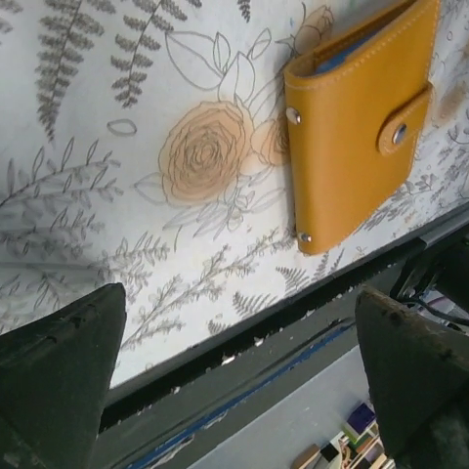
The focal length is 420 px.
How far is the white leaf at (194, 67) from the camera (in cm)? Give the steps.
Real size ≈ 1.6 cm
Endpoints: (187, 31), (199, 88)
Apparent size = √((199 - 187)² + (88 - 31)²) = 58 px
Depth = focal length × real size / apparent size = 420 × 1.6 / 58 = 11.6 cm
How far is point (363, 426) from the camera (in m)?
0.726
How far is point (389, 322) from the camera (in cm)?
11.3
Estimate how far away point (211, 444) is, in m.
0.325
